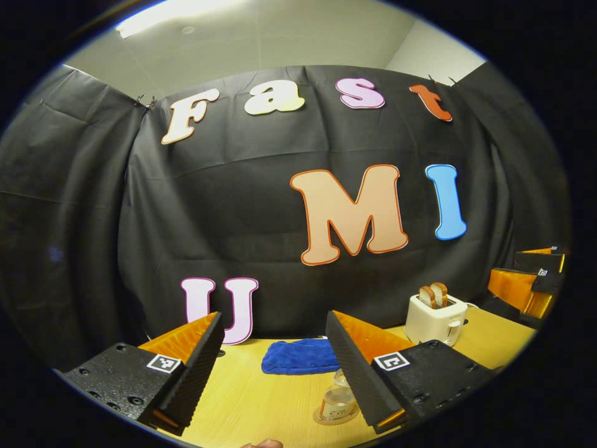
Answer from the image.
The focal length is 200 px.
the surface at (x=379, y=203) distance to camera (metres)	0.58
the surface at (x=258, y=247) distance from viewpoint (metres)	0.59
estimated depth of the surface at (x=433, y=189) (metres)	0.58
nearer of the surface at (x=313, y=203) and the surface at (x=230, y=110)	surface at (x=313, y=203)
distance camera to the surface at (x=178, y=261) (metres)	0.61
